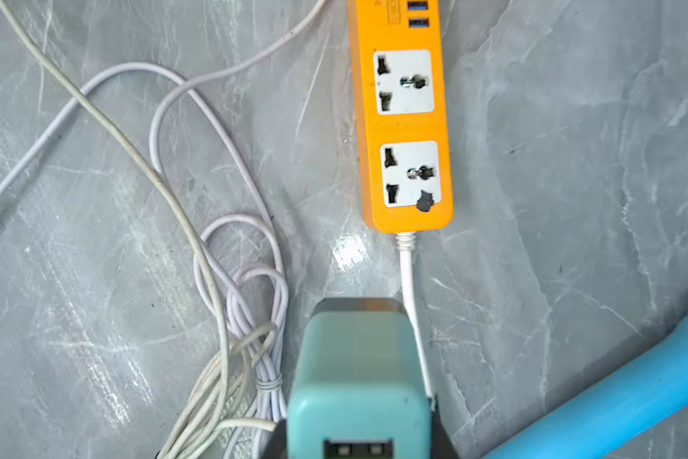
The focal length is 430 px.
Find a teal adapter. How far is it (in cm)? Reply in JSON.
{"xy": [357, 404], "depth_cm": 7.6}
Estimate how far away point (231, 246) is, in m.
0.260
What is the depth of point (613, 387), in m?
0.276
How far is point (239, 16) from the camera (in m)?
0.261
